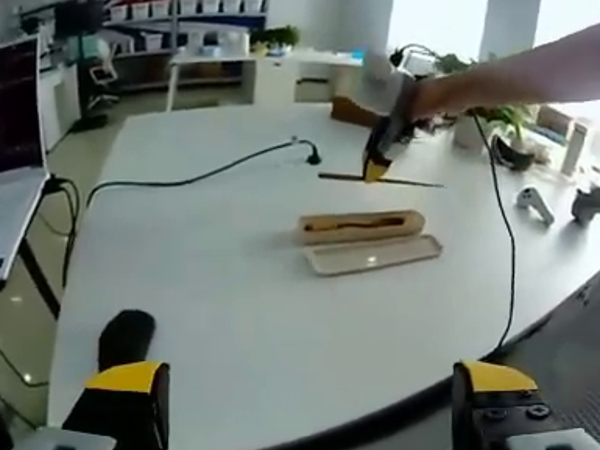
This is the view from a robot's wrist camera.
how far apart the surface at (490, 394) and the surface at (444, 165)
~92.4 cm.
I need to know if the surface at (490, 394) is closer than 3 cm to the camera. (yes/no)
No.
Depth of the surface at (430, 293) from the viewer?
~46.6 cm.
